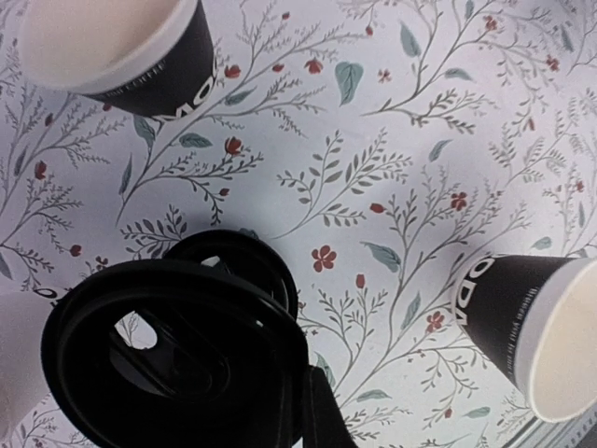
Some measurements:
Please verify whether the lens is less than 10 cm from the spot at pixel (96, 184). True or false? false
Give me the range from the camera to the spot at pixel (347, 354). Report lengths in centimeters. 20.7 cm
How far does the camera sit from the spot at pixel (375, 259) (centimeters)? 20.5 cm
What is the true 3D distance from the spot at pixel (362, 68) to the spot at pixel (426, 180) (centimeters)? 8.9 cm
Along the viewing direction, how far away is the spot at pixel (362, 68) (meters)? 0.201 m
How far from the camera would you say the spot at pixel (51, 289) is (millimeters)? 201 mm
